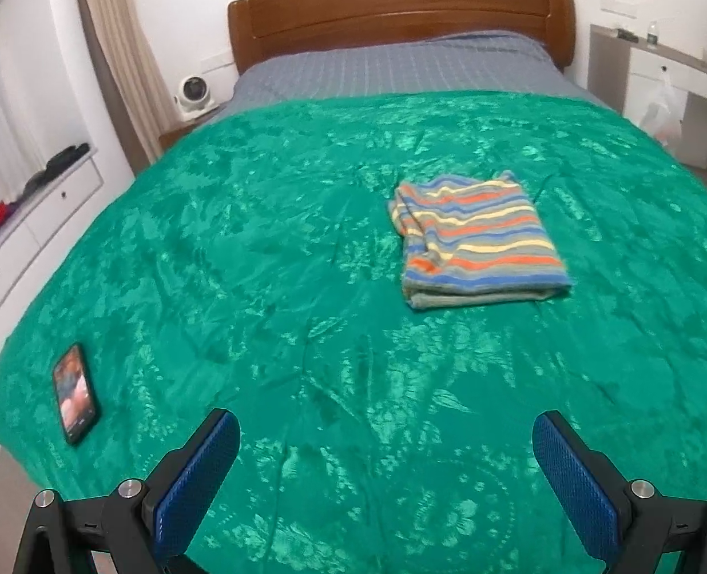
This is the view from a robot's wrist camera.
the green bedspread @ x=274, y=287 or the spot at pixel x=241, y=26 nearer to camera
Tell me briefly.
The closer one is the green bedspread @ x=274, y=287.
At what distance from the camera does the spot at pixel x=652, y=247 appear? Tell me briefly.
It's roughly 13.9 in from the lens.
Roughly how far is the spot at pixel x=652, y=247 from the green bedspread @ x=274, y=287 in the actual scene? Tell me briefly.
roughly 20.4 in
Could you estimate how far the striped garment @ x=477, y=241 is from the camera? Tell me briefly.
The camera is 14.6 in from the striped garment @ x=477, y=241.
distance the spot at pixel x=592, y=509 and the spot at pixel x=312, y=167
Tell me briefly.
About 26.6 in apart.
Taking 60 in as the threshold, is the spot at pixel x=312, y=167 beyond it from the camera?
no
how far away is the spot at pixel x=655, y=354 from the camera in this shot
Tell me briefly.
That's 9.8 in.
